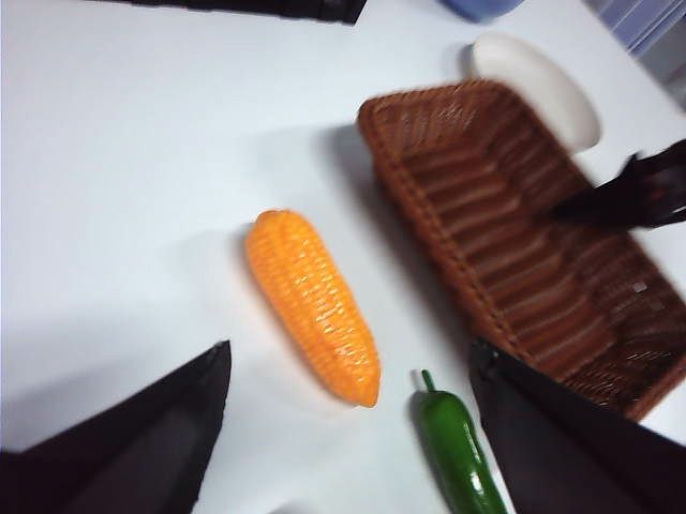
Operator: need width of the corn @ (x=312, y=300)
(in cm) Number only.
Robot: 4.6
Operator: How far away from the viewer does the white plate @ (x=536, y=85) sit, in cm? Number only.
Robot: 66.4
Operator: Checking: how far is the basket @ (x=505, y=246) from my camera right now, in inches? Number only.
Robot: 17.2
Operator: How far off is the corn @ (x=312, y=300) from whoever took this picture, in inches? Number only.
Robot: 11.3
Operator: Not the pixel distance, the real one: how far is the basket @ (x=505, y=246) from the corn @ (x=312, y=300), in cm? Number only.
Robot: 22.3
